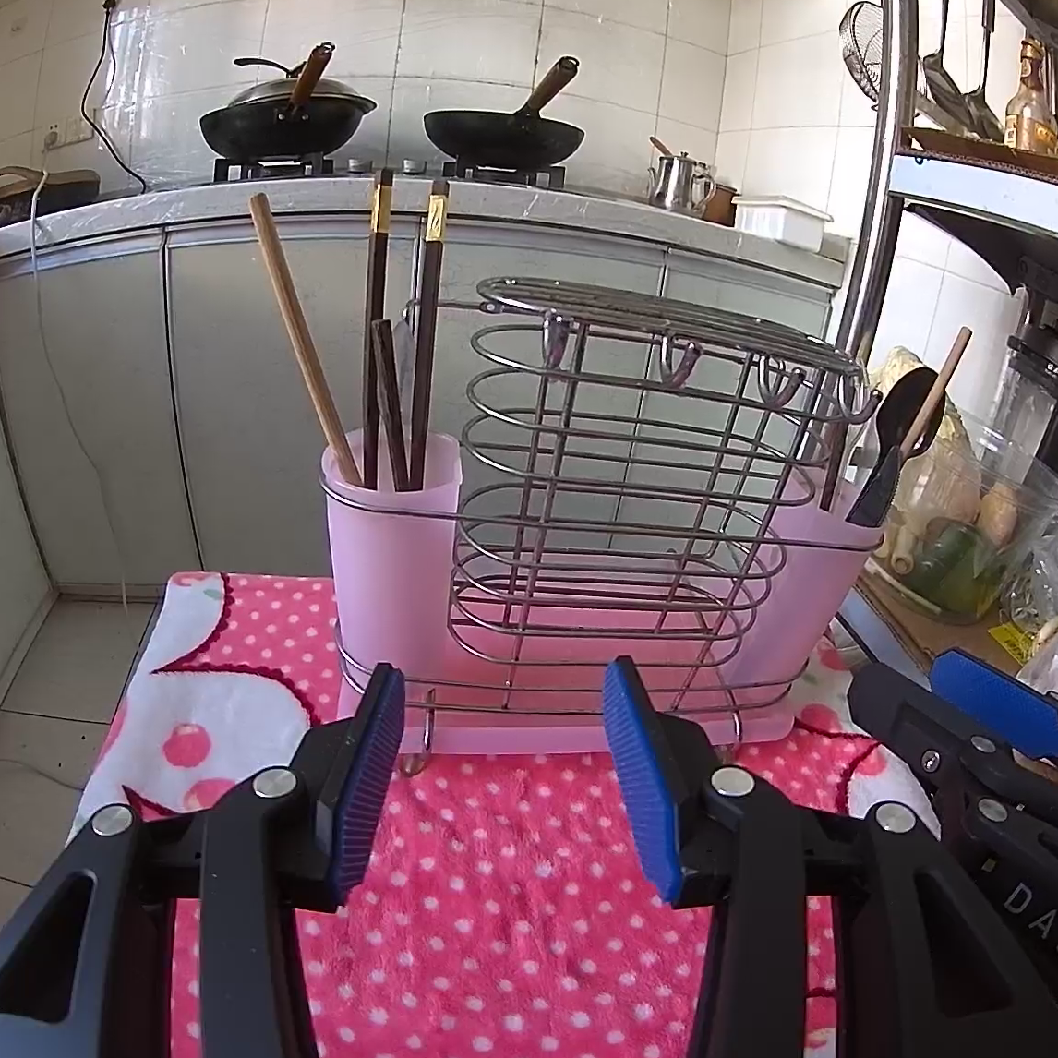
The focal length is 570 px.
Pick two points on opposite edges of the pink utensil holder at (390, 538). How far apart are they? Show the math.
Real span ≈ 5.3 cm
Edges: (332, 567), (453, 554)
Apparent span = sqrt((453 - 332)^2 + (567 - 554)^2) = 122 px
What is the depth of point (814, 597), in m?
0.258
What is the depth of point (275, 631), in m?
0.355
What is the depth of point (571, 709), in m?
0.288
